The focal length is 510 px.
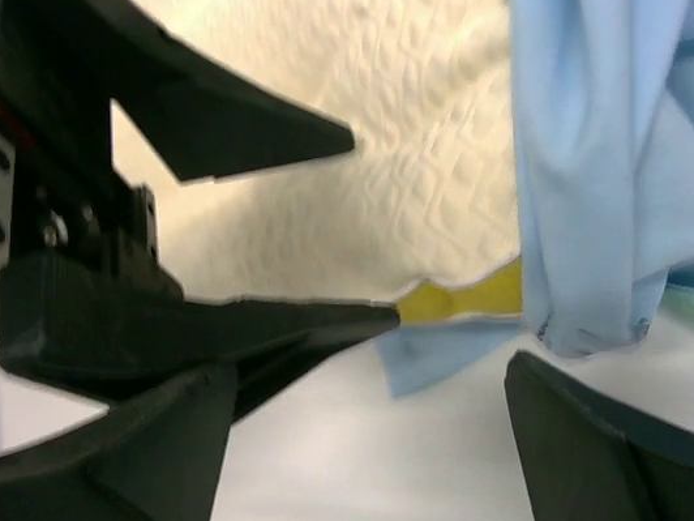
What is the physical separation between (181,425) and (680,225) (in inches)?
5.38

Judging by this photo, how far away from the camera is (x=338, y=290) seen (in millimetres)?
216

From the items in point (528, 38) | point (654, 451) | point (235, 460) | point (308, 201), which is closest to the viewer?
point (654, 451)

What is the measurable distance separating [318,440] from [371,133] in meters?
0.22

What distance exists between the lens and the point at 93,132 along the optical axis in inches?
6.39

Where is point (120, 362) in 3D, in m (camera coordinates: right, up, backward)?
(-0.049, -0.022, -0.112)

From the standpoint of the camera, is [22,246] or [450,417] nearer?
[22,246]

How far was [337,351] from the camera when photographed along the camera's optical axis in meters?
0.18

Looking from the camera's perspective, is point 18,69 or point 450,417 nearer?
point 18,69

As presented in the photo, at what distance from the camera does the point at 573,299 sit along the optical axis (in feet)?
0.46

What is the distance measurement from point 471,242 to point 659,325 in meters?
0.13

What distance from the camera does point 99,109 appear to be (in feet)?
0.56

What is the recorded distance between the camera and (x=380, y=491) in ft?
1.03

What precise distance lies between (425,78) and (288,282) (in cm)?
11.0

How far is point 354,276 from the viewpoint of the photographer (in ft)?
0.67

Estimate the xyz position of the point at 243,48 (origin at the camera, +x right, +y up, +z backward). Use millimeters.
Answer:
(-57, 117, -291)

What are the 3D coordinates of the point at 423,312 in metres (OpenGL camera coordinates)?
(0.032, -0.022, -0.212)

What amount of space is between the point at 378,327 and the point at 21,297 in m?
0.10

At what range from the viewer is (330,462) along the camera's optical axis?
0.34 meters

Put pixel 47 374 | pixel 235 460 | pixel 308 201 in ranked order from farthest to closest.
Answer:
pixel 235 460 > pixel 308 201 > pixel 47 374

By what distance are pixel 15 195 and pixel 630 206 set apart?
0.16 meters

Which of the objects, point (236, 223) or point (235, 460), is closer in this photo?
point (236, 223)

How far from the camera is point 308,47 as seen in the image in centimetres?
24.3
